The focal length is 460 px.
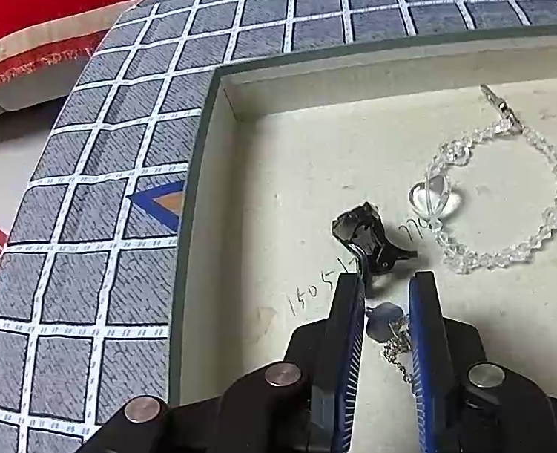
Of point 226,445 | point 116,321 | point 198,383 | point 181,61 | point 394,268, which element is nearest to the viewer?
point 226,445

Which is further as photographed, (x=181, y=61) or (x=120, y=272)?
(x=181, y=61)

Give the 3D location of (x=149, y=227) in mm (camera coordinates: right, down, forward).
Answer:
(-62, 2, 213)

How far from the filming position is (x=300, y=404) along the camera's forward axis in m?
0.083

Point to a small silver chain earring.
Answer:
(388,330)

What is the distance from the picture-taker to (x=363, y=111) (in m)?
0.220

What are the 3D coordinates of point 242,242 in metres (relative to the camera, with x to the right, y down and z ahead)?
(-0.015, 0.007, 0.192)

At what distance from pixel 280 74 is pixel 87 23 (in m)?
0.854

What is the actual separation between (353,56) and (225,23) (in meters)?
0.143

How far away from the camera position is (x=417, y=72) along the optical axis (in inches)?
8.29

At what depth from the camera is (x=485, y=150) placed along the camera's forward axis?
18.8 centimetres

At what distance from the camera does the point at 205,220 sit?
178 millimetres

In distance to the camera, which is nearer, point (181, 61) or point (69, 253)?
point (69, 253)

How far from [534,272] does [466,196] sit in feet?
0.144

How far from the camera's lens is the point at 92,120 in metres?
0.269

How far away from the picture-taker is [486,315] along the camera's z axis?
0.148m

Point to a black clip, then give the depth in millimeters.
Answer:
(373, 238), 161 millimeters

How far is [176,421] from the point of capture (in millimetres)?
83

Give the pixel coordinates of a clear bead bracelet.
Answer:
[503,189]
